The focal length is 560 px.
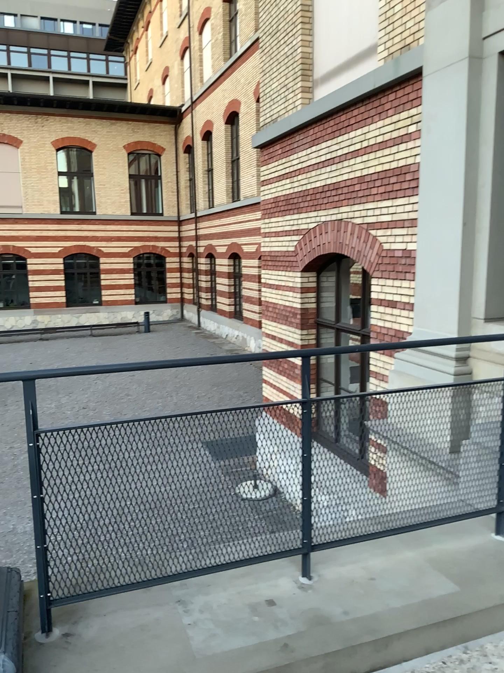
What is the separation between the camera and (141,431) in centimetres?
211

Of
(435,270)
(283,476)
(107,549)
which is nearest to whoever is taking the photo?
(107,549)

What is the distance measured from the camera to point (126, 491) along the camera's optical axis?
2.13 metres

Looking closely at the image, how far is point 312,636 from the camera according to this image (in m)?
2.07

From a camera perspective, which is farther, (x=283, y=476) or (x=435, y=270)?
(x=435, y=270)

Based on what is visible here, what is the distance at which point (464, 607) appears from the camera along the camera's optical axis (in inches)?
88.5

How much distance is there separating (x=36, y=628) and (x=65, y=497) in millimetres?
511

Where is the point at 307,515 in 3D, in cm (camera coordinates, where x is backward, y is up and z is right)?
(-239, -80, 24)

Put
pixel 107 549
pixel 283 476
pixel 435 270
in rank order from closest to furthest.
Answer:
pixel 107 549 < pixel 283 476 < pixel 435 270

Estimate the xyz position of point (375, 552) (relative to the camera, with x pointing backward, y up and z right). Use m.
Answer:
(-2.62, -1.05, 0.59)

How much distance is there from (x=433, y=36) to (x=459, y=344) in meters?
2.48

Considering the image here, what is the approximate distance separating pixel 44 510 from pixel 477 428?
196 cm

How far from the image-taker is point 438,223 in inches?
178

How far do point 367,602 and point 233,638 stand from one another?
58cm

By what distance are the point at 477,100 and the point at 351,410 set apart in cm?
299

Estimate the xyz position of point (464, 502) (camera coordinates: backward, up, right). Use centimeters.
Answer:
(-273, -85, 105)

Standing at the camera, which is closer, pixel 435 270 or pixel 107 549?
pixel 107 549

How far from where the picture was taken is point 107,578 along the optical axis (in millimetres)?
2150

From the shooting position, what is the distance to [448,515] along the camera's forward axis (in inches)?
108

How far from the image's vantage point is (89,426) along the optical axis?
80.2 inches

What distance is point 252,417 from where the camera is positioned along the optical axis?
89.3 inches

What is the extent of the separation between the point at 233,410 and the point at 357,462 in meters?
0.65
